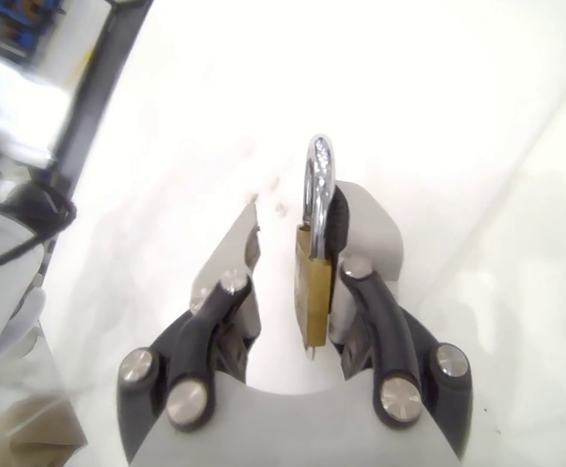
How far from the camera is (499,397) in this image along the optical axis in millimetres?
115

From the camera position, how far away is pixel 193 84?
257 millimetres

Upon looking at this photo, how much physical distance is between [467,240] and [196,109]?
0.770 ft

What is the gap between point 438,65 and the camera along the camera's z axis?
0.411 feet

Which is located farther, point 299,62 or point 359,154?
point 299,62

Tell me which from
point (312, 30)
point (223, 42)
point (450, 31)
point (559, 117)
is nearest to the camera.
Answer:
point (559, 117)

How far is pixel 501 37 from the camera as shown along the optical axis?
109 millimetres

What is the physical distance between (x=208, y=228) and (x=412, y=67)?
17.1 cm

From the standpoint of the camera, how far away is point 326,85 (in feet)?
0.541

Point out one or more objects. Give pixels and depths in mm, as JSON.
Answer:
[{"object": "lock", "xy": [313, 288], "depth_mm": 94}]

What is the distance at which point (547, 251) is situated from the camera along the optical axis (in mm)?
104

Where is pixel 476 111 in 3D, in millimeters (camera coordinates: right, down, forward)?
(87, -55, 114)

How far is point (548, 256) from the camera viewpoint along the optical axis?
104mm

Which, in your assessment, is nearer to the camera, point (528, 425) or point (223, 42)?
point (528, 425)

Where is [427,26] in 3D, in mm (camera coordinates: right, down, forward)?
(76, -109, 130)

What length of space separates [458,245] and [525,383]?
6.3cm

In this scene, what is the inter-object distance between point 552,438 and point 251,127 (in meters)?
0.230

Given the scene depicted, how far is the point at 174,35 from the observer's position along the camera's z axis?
0.963 feet
